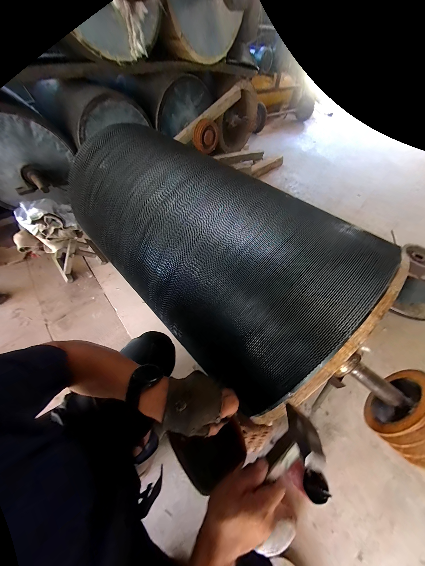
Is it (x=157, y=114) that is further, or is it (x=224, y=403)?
(x=157, y=114)

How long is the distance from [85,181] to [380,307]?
0.84 m

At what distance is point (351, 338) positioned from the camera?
28.2 centimetres

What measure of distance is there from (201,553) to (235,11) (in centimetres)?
233.7

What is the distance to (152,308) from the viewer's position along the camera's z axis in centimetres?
53.2

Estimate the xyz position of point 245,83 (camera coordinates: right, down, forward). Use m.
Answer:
(0.311, -1.889, 1.687)

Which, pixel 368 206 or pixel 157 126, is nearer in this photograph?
pixel 157 126

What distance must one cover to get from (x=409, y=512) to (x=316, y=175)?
101.36 inches

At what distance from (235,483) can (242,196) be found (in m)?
0.53

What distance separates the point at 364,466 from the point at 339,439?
0.299ft

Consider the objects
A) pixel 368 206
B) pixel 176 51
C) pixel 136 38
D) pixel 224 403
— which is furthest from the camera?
pixel 368 206

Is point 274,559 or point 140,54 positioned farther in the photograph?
point 140,54

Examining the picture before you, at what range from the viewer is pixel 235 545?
0.23m

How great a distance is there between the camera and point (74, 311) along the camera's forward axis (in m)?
0.97

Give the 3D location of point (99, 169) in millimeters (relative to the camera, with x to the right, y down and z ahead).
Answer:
(-372, -377, 591)

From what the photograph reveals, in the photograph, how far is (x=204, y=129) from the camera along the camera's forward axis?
1489mm

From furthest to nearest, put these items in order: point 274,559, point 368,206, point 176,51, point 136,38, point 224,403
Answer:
point 368,206
point 176,51
point 136,38
point 274,559
point 224,403

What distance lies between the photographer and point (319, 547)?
57.5cm

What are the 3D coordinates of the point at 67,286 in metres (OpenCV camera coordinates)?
(-0.862, 0.021, 1.060)

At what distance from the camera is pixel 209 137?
4.892 ft

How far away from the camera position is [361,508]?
0.60m

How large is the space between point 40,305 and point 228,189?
47.11 inches

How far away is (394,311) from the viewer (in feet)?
3.45
